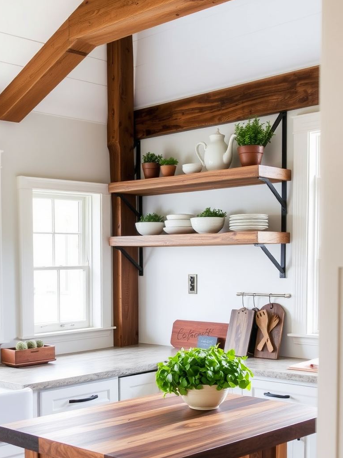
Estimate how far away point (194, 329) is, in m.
4.238
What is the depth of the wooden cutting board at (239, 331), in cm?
386.1
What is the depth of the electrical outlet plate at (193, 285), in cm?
426.6
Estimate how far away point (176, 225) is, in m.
4.059
